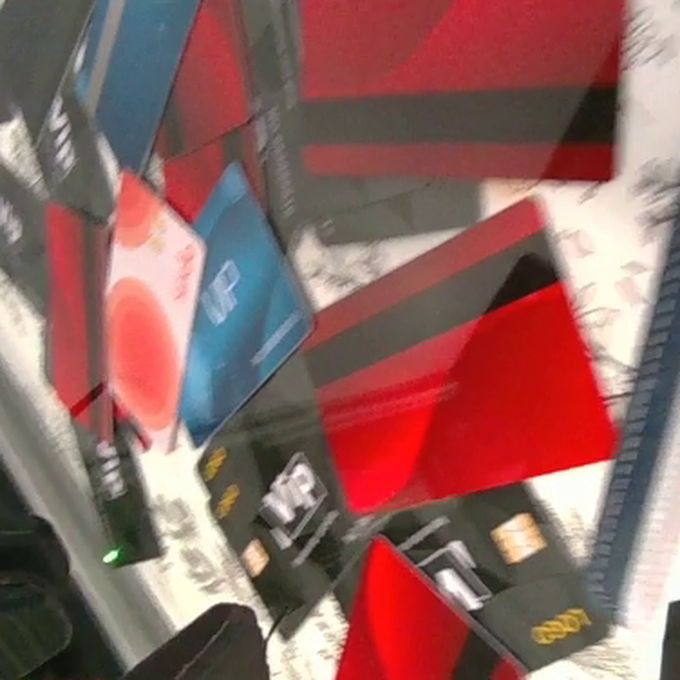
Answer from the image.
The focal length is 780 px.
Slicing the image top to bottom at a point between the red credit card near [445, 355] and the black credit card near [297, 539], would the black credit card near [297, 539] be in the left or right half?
left

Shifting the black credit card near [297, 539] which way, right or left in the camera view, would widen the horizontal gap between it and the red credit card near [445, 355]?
left

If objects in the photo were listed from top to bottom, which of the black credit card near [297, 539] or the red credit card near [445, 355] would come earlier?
the red credit card

